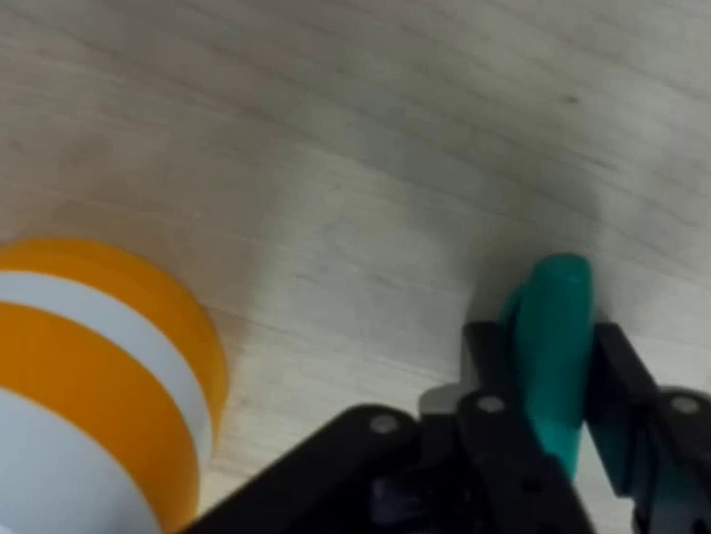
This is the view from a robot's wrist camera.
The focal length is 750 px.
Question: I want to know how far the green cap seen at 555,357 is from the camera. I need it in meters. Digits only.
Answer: 0.151

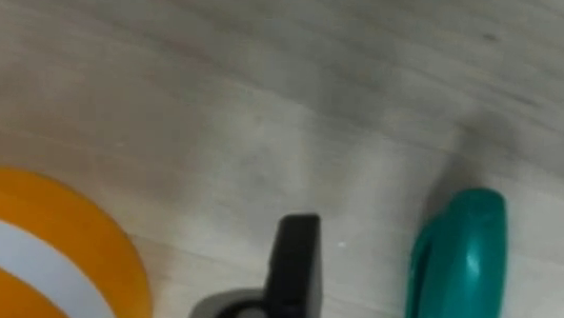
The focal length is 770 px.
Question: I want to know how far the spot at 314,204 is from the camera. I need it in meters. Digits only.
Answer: 0.171

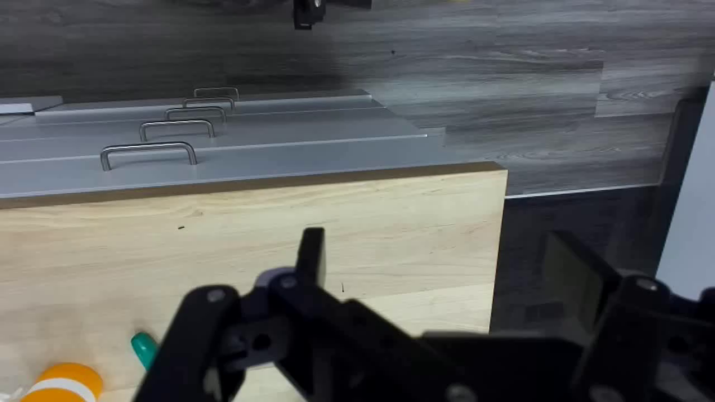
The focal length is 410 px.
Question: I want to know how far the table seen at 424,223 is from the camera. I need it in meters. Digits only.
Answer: 0.475

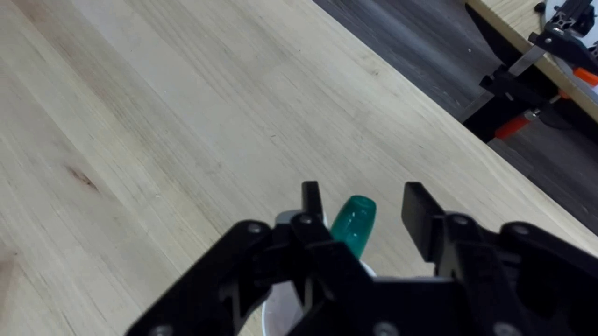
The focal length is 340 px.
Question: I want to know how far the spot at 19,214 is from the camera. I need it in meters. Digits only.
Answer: 0.281

